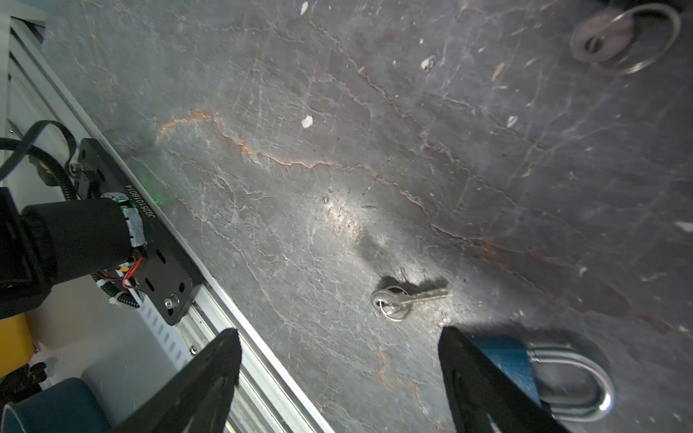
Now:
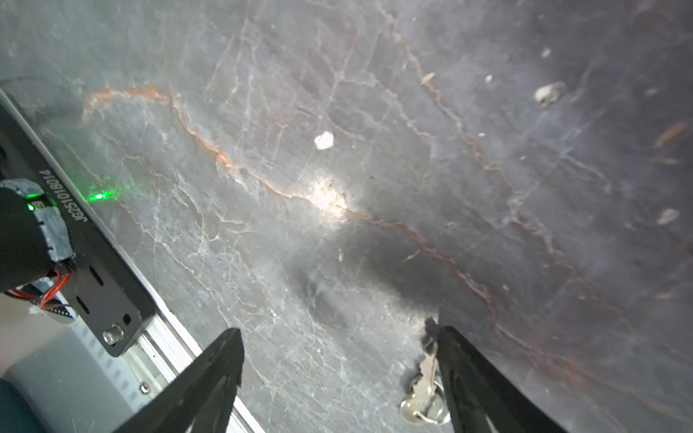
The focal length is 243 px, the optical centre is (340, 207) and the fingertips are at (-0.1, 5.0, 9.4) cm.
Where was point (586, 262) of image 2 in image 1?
[475, 163]
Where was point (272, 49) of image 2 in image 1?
[272, 72]
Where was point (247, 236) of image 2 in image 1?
[264, 200]
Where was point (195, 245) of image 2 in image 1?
[229, 217]
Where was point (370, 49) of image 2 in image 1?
[327, 60]
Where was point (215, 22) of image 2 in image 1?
[238, 63]
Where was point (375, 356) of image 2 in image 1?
[358, 273]
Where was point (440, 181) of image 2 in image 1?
[378, 131]
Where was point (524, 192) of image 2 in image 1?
[428, 126]
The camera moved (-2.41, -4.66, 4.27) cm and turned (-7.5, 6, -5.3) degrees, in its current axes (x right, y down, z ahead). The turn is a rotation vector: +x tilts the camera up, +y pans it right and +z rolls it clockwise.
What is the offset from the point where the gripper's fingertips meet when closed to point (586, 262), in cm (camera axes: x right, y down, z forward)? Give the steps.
Match in image 1: (475, 163)
Lens distortion: small
Without the rotation = (475, 163) rotated by (7.5, -6, 5.3) degrees = (451, 144)
Parallax in x = 451 − 586 = -135 px
Pixels from centre = 451 − 340 = 111 px
Depth = (focal length × move right − pixels from centre × move ahead) ÷ parallax = (243 × (-2.41) − 111 × 4.27) ÷ (-135) = (-585.63 − 473.97) ÷ (-135) = -1059.6 ÷ (-135) = 7.8 cm
Right of the camera = (x − centre x) × depth ÷ focal length = (586 − 340) × 7.8 ÷ 243 = 7.9 cm
Down from the camera = (y − centre y) × depth ÷ focal length = (262 − 207) × 7.8 ÷ 243 = 1.8 cm
From the fingertips = (right, down, depth) − fingertips = (7.9, 1.8, 7.8) − (-0.1, 5.0, 9.4) = (8.0, -3.2, -1.6) cm
If I closed now, would that point be between the fingertips? no
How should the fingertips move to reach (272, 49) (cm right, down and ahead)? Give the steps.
Match in image 1: (272, 72)
Lens distortion: small, but non-square pixels can throw off triangulation
Depth ≈ 9.7 cm
Right of the camera ≈ -2.7 cm
Down from the camera ≈ -5.9 cm
From the fingertips = (right, down, depth) − fingertips = (-2.7, -5.9, 9.7) − (-0.1, 5.0, 9.4) = (-2.6, -10.9, 0.3) cm
If I closed now, would that point be between the fingertips? no
